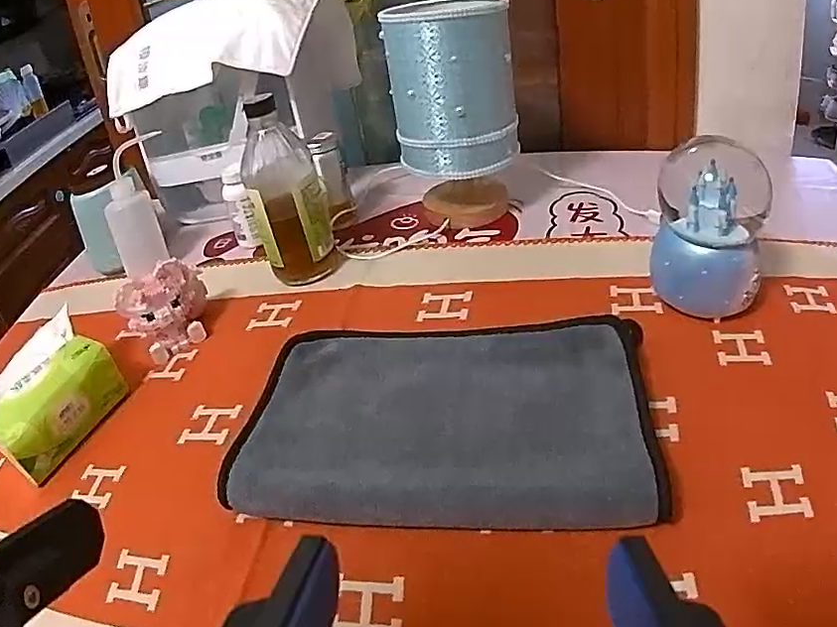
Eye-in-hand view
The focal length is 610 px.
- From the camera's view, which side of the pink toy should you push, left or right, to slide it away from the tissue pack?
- left
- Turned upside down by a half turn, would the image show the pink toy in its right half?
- yes
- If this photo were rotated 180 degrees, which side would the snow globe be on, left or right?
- left
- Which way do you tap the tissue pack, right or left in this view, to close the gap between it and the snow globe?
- right
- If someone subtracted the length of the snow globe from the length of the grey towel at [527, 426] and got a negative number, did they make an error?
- yes
